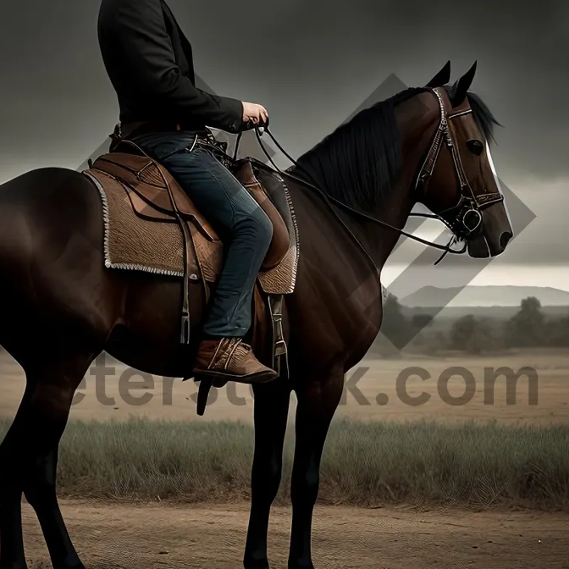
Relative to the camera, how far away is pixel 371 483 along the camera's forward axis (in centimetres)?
934

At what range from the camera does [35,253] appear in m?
4.90

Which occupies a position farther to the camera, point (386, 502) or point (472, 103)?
point (386, 502)

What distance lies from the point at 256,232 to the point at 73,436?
6.07m

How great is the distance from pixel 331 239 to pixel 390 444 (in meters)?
4.60

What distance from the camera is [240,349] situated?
5244mm

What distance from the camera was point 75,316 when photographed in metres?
4.95

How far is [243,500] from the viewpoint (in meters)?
9.38

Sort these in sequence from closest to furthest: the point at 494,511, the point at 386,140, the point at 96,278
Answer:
1. the point at 96,278
2. the point at 386,140
3. the point at 494,511

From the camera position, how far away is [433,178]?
239 inches

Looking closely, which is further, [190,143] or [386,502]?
[386,502]

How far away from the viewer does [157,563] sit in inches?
267

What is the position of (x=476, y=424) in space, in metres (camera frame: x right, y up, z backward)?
(2.20, -1.60, -11.53)

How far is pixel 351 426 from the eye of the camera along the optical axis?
38.0ft

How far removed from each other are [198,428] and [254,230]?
680 cm

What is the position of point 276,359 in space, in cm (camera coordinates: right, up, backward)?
(-4, -41, -553)

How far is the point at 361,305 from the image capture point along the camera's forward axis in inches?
229

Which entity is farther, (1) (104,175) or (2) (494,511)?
(2) (494,511)

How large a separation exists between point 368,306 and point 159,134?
5.17ft

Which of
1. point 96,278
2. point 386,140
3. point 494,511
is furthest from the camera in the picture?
point 494,511

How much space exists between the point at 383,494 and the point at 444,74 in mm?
4457

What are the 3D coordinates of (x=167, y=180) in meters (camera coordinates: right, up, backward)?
(-0.62, 0.55, -5.26)

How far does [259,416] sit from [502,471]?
165 inches
